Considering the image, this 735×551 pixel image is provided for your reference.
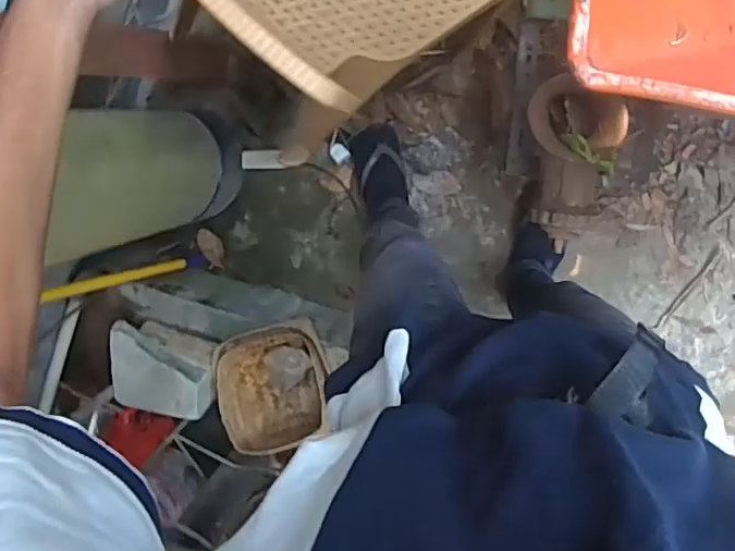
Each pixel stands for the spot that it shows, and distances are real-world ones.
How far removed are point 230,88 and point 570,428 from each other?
135.9 cm

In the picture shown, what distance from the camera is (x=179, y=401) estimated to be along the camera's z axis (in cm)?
128.2

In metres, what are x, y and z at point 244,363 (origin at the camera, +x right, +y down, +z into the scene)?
(-0.255, 0.181, 1.363)

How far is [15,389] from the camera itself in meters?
0.343

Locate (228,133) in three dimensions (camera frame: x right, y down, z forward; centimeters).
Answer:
(-32.0, -32.3, 148.9)

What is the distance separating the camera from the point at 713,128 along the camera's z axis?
1.277m

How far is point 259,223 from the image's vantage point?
60.69 inches

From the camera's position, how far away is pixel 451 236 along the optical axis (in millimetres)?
1463

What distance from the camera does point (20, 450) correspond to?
0.266 meters

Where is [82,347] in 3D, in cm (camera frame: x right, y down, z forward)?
(-65.3, 16.2, 142.9)

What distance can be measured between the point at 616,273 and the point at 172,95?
1.133m

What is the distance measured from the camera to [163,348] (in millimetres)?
1311

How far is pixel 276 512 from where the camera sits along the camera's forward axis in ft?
1.324

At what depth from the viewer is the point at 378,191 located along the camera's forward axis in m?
1.383
